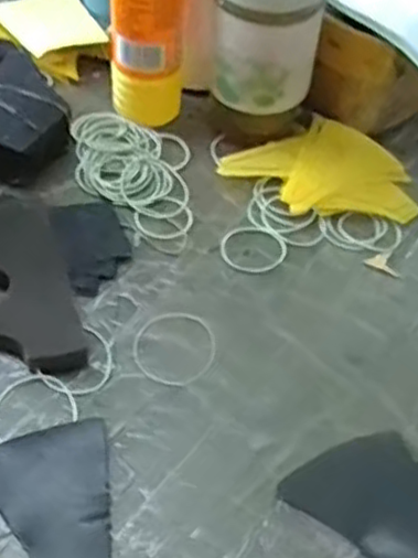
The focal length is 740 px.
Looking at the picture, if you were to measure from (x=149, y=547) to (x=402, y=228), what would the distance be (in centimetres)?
30.1

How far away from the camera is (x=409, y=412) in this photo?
45.0 centimetres

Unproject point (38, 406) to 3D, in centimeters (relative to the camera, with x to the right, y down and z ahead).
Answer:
(-10.3, 7.6, 43.8)

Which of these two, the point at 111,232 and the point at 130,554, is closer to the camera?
the point at 130,554

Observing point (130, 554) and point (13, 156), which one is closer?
point (130, 554)

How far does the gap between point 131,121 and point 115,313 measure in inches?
7.27

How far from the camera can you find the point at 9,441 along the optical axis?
42.3 centimetres

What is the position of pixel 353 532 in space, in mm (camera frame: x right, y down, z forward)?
(81, 142, 401)

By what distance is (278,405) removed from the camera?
44.6 cm

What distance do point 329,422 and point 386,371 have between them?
57mm

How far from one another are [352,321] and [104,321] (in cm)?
16.4

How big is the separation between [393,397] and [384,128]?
0.836 feet

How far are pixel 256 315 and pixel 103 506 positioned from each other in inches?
6.49

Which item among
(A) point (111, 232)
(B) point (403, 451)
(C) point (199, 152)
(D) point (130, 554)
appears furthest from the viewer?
(C) point (199, 152)

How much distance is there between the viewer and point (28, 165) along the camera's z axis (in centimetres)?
57.0

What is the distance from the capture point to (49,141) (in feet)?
1.880

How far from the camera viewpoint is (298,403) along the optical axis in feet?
1.470

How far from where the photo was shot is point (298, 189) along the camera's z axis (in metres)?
0.552

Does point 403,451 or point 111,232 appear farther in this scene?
point 111,232

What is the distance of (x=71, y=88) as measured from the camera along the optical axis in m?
0.624

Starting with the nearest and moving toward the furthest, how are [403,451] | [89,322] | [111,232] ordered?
[403,451] < [89,322] < [111,232]

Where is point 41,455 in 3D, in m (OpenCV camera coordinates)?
(-0.096, 0.101, 0.416)

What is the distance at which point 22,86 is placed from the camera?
0.568 m
